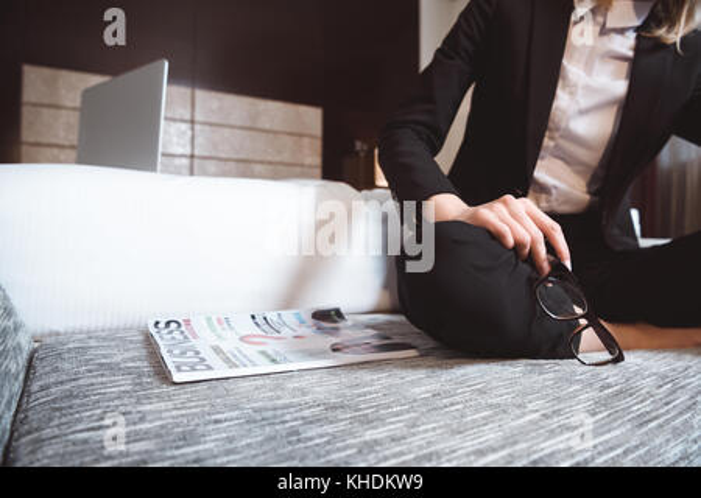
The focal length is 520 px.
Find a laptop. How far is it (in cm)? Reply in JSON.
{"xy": [125, 120], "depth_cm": 98.3}
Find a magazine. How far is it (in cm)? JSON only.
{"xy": [267, 343], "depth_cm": 50.9}
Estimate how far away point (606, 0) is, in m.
0.697
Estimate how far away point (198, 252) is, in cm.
58.3
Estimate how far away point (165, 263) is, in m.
0.569
